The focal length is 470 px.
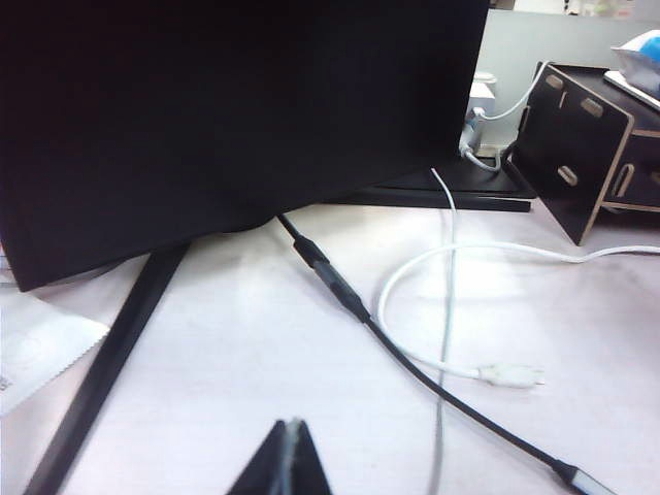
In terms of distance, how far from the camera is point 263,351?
11.58 inches

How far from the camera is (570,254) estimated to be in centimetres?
41.5

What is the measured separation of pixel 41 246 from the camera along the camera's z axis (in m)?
0.272

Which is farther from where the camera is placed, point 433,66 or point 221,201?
point 433,66

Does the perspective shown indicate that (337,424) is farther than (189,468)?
Yes

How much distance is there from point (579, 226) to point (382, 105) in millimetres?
215

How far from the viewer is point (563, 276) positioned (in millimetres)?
385

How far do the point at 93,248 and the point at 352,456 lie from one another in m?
0.197

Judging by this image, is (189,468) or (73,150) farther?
(73,150)

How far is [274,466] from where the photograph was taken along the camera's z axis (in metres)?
0.084

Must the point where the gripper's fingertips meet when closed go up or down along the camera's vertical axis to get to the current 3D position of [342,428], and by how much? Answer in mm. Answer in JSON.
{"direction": "down", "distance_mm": 59}

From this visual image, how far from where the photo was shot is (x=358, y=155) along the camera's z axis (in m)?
0.375

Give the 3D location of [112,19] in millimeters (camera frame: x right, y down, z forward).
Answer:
(-111, -113, 232)

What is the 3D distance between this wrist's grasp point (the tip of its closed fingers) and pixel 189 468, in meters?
0.163

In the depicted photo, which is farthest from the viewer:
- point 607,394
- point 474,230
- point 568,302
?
point 474,230

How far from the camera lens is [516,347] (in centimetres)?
31.3

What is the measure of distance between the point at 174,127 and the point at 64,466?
18.7cm

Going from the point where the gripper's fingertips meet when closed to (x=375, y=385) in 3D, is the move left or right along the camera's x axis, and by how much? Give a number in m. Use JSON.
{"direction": "right", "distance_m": 0.031}

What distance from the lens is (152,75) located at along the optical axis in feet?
0.839

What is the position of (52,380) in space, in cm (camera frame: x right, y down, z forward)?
(-16.0, 7.3, 26.2)

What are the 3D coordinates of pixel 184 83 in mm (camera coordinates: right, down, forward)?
(-88, -94, 267)

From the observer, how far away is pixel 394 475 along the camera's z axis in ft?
0.761

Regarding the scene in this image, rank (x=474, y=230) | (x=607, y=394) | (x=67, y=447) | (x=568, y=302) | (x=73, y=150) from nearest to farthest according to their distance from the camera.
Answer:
(x=67, y=447) → (x=73, y=150) → (x=607, y=394) → (x=568, y=302) → (x=474, y=230)

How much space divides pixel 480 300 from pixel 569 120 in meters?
0.222

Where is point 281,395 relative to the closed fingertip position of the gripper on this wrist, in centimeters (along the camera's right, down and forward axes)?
(-2.4, 4.6, 17.3)

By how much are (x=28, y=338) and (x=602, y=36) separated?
652 millimetres

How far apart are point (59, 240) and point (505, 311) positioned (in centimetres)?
29.8
